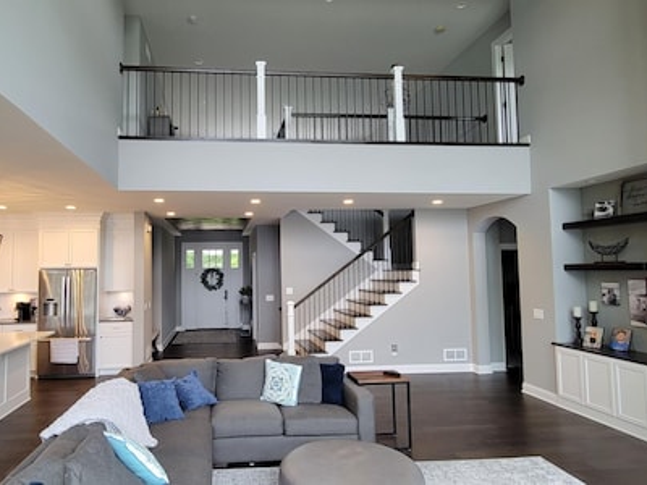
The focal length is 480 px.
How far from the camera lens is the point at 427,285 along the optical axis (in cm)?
774

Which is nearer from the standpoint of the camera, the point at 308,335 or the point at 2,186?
the point at 2,186

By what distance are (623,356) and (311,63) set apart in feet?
21.9

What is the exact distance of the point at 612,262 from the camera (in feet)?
17.6

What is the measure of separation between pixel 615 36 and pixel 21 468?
603cm

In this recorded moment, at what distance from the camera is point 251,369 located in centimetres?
439

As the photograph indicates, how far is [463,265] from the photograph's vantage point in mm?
7874

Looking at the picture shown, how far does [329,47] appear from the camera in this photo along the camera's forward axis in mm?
8268

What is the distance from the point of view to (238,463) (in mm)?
3810

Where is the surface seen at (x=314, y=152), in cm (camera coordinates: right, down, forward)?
(-12, -109, 581)

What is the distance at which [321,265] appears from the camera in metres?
8.73

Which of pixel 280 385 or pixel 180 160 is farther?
pixel 180 160

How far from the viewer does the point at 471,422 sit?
5.07m

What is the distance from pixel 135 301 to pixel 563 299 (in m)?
6.03

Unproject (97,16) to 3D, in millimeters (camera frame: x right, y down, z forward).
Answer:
(-2259, -2254, 4576)

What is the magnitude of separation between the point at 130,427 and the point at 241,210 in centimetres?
481

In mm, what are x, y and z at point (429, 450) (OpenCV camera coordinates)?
(911, 1820, 4272)

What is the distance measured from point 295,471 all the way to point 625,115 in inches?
181

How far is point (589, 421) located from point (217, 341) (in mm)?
7386

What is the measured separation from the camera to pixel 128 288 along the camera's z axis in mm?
7432

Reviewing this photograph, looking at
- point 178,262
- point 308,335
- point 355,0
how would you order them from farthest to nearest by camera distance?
point 178,262 > point 308,335 > point 355,0

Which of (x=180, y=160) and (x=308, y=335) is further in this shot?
(x=308, y=335)

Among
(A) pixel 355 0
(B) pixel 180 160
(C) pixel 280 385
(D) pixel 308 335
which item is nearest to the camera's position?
(C) pixel 280 385
